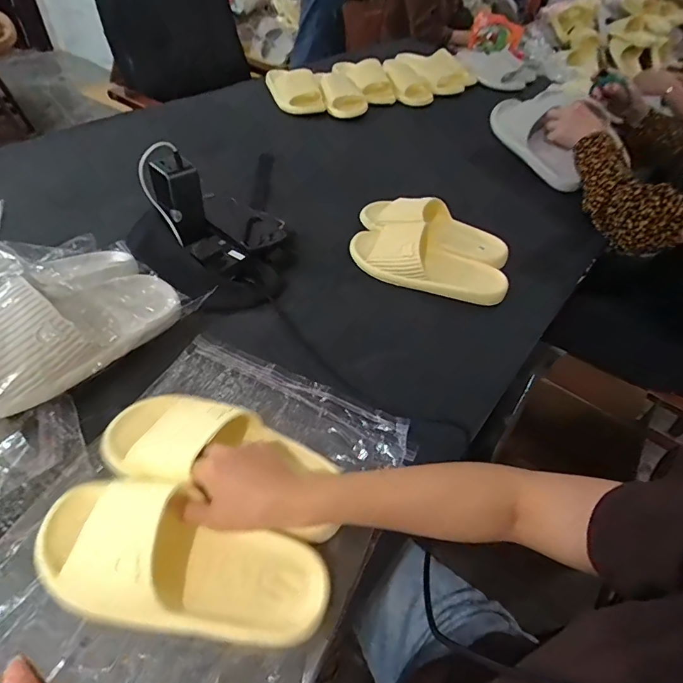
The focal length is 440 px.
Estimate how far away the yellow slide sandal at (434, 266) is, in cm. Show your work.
Edge pixels: (349, 243), (508, 282)
True span ~ 25.3 cm
Apparent span = sqrt((508 - 349)**2 + (282 - 243)**2) = 164 px
Depth = focal length * true span / apparent span = 440 * 25.3 / 164 = 67.9 cm
